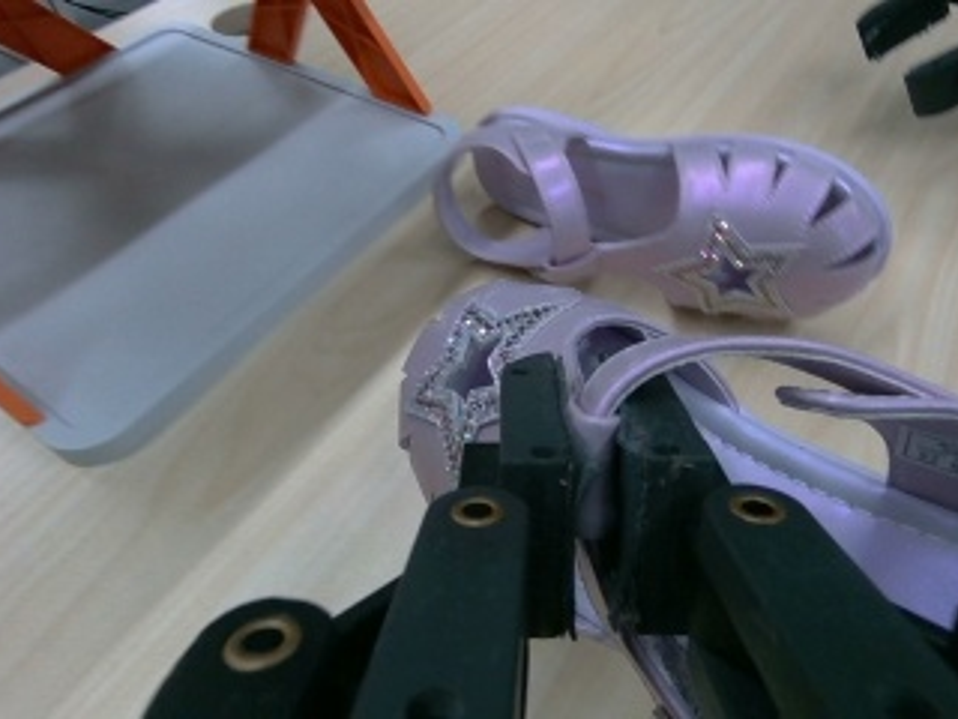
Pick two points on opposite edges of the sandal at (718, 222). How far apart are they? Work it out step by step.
True span ≈ 17.0 cm
Opposite edges: (435, 188), (886, 243)
Apparent span = √((886 - 435)² + (243 - 188)²) = 454 px
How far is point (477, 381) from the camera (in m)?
0.157
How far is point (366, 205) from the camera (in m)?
0.313
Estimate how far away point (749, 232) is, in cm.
21.8
